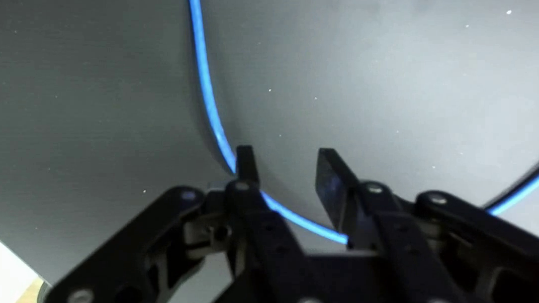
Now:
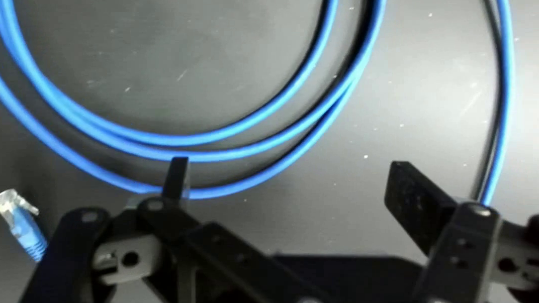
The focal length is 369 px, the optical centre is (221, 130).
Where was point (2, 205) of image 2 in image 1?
out of view
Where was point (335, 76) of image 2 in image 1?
out of view
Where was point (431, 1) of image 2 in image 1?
out of view
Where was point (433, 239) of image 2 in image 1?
on the gripper
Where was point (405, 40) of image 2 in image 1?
out of view
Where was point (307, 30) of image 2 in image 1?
out of view
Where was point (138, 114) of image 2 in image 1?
out of view
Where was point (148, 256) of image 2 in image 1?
on the gripper
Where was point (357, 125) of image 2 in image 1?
out of view
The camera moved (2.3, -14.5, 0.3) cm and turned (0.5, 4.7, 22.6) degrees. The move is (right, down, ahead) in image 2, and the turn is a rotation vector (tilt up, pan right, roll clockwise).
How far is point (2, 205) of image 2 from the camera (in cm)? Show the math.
Same point in image 1: out of view, so can't triangulate
Depth by eye ≈ 17.9 cm
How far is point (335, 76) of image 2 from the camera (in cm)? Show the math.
Same point in image 1: out of view, so can't triangulate
Depth by eye ≈ 22.1 cm
